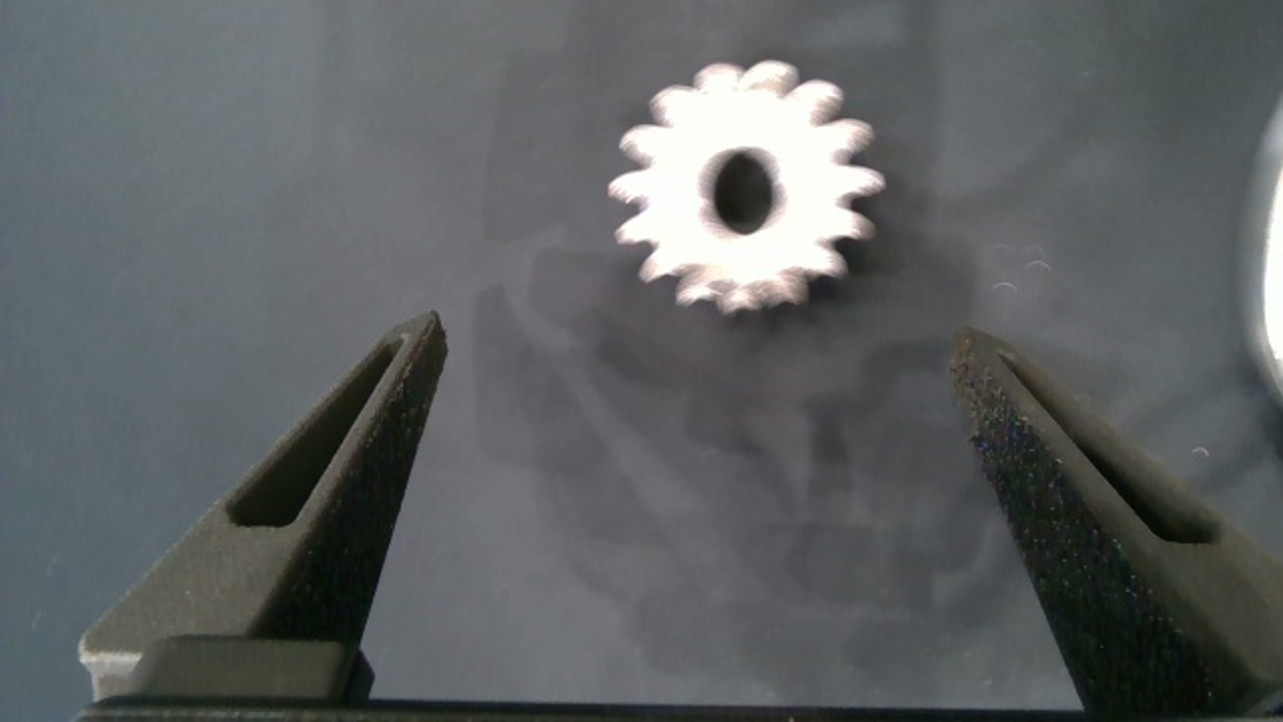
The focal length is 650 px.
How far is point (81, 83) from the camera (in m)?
0.15
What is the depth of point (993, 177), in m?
0.13
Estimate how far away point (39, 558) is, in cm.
20.2
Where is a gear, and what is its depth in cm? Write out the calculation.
Pixel: (710, 221)
Edge pixels: (729, 64), (763, 305)
Size in pixels = √((763 − 729)² + (305 − 64)²) = 243 px
Physical size ≈ 4.1 cm
Distance from the camera = focal length × physical size ÷ size in pixels = 650 × 4.1 ÷ 243 = 11.0 cm
